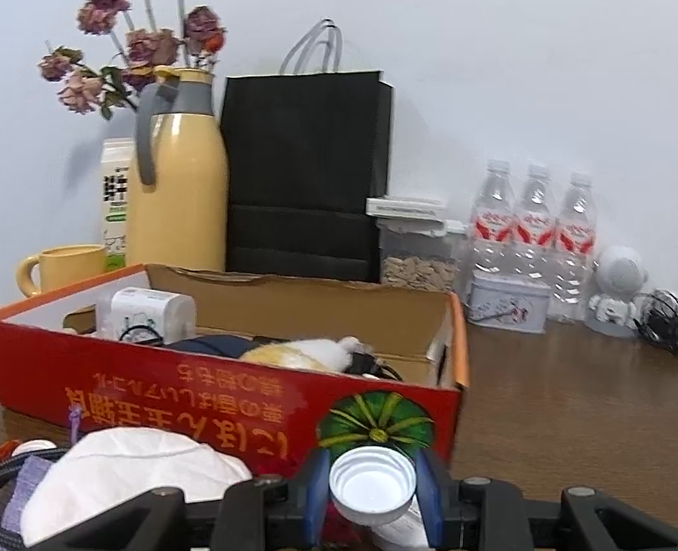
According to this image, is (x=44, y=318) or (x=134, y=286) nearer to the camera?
(x=44, y=318)

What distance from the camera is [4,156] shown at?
0.969 meters

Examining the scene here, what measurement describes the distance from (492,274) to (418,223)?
13.3cm

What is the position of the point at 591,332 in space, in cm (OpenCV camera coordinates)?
(36.0, 7.2, 61.3)

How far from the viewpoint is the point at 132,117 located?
85.0cm

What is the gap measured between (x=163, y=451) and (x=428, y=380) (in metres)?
0.243

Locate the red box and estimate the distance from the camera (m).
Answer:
[218, 391], 0.238 m

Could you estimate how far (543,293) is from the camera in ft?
1.895

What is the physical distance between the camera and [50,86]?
900 mm

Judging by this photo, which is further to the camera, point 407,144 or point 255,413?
point 407,144

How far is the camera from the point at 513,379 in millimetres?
418

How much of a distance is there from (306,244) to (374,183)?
0.126 m

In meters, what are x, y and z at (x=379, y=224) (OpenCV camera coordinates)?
(0.052, -0.067, 0.615)

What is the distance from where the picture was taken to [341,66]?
0.732m

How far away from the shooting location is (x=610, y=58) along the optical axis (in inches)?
24.17

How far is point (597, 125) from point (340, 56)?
1.377 ft

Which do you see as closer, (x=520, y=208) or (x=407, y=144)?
(x=520, y=208)

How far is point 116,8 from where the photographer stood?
576 mm

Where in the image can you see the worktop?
(597, 416)
